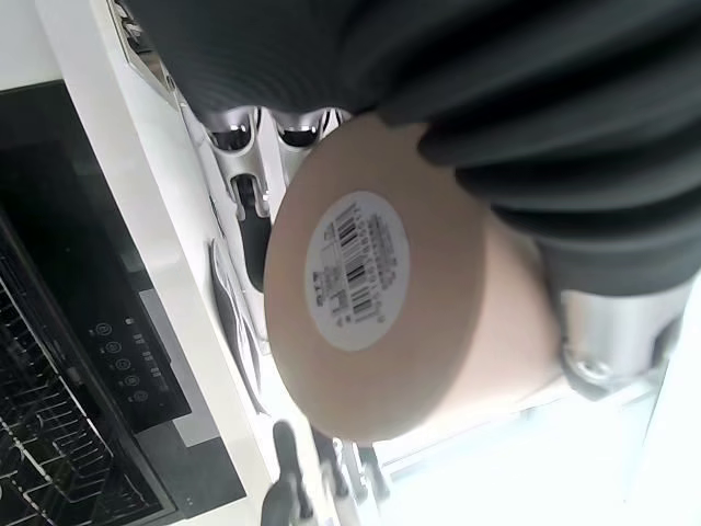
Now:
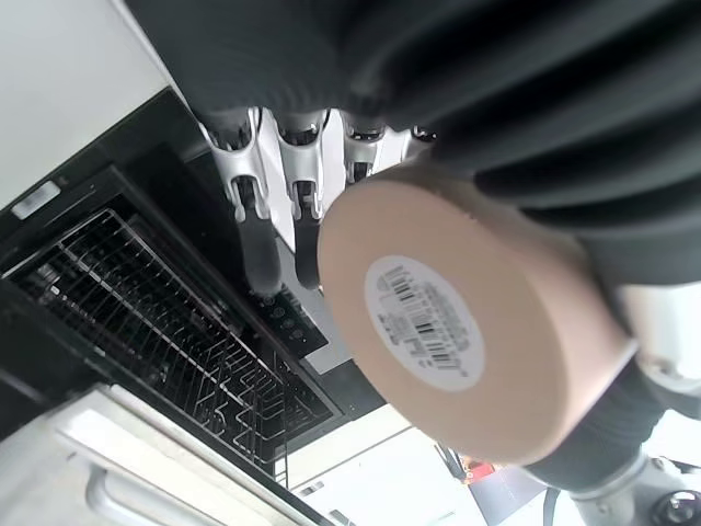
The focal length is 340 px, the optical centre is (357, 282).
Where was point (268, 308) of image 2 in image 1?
[110, 357]
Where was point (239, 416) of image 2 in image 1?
[29, 494]
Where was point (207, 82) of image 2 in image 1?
on the gripper
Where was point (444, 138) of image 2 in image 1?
on the gripper
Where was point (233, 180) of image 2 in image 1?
on the gripper
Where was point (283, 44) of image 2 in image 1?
on the gripper
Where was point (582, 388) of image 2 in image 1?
moved
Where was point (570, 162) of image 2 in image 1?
on the gripper
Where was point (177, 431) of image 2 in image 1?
out of view
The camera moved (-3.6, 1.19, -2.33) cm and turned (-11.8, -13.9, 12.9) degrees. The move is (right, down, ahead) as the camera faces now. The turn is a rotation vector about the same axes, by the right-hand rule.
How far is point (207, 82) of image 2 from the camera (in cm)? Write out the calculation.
Match in image 1: it moves with the camera, so can't triangulate
Depth ≈ 7.1 cm
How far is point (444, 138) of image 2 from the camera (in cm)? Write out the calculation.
Match in image 1: it moves with the camera, so can't triangulate
Depth ≈ 6.4 cm
